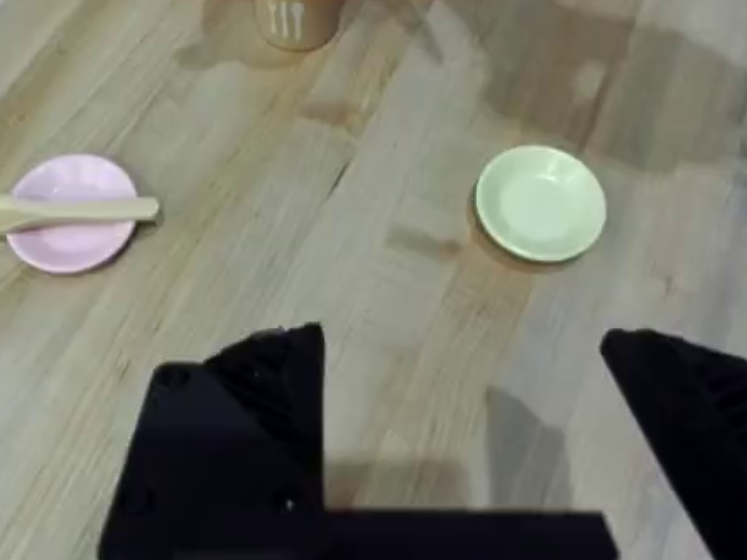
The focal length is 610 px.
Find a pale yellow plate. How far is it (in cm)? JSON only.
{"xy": [539, 198], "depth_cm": 38.5}
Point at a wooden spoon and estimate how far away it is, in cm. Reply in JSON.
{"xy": [2, 215], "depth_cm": 36.3}
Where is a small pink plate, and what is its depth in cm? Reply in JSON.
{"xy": [66, 249], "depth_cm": 36.7}
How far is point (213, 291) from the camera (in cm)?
36.4
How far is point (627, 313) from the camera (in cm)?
36.5
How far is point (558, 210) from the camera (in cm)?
38.3
